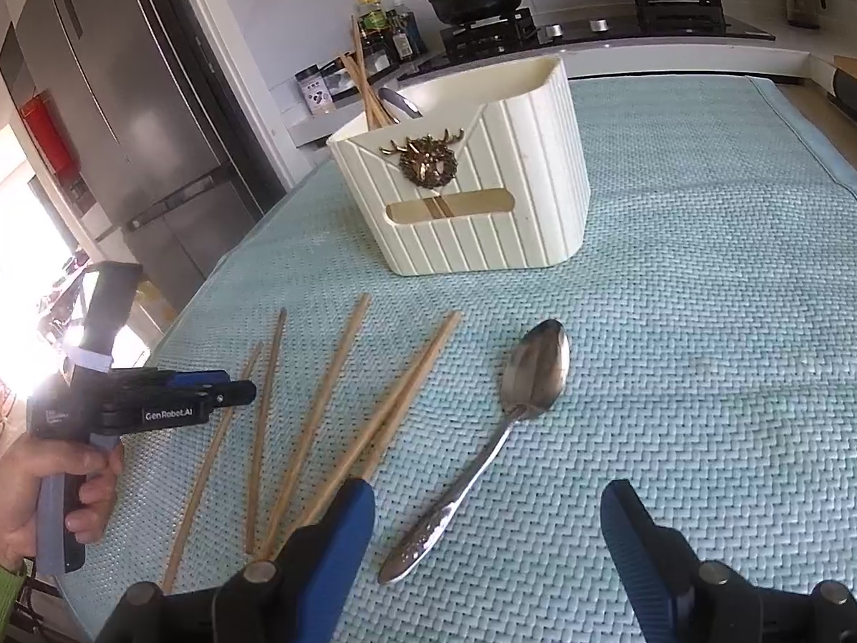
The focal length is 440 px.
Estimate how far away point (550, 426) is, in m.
0.222
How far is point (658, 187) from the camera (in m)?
0.343
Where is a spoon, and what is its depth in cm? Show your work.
Location: (534, 377)
Endpoints: (426, 554), (563, 328)
Apparent span = √((563 - 426)² + (554 - 328)²) = 264 px
Physical span ≈ 13.2 cm
Depth = focal length · physical span / apparent span = 440 · 13.2 / 264 = 22.0 cm
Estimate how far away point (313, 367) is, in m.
0.308
